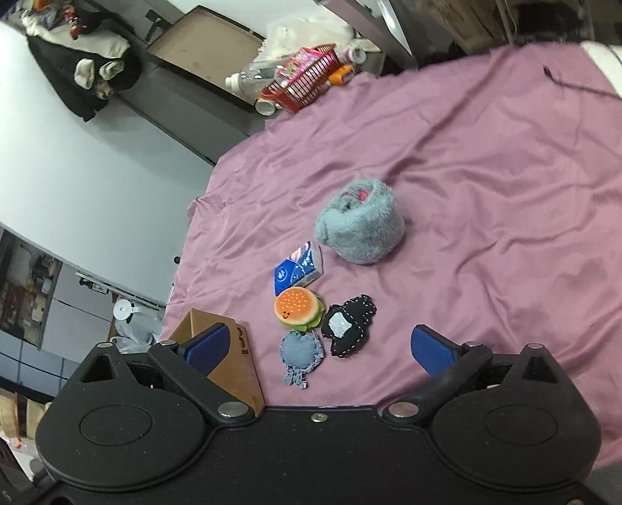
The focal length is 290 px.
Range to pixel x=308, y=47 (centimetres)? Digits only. 66.3
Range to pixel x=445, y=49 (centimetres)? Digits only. 68.4
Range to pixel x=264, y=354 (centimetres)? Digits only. 37.5
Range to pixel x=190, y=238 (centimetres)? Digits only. 66.9
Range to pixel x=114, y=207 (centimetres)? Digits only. 122.2
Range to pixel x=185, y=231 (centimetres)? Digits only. 156.2
